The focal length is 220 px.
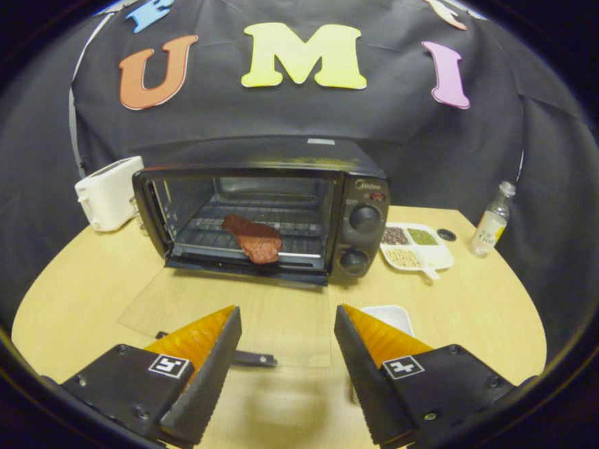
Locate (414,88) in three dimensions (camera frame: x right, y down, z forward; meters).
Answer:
(0.356, -0.476, 0.465)

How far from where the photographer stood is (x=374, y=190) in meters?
0.235

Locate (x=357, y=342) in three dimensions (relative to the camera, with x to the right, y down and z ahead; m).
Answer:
(0.031, 0.071, 0.096)

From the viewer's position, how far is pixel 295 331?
251 mm

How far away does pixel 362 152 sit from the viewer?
1.039ft

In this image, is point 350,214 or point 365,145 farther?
point 365,145

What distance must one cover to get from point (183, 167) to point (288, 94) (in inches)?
17.75

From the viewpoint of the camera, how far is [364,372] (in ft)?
0.244

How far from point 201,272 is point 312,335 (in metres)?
0.223

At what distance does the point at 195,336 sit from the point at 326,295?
0.244m

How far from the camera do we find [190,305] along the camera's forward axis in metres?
0.277

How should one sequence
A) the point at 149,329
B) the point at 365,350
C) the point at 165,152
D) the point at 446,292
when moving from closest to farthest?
the point at 365,350 → the point at 149,329 → the point at 446,292 → the point at 165,152

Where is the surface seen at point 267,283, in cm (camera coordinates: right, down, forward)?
(-5.0, 10.7, 33.4)

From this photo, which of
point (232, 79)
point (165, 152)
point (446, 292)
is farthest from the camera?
point (165, 152)

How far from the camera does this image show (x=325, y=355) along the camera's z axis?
0.215 m

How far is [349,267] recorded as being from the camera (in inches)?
11.33

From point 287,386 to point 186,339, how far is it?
0.543 feet

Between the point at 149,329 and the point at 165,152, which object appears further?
the point at 165,152

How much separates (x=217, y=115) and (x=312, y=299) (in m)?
0.604

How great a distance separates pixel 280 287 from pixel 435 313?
25.1 centimetres

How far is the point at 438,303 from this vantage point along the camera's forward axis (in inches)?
10.88

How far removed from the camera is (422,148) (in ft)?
1.897
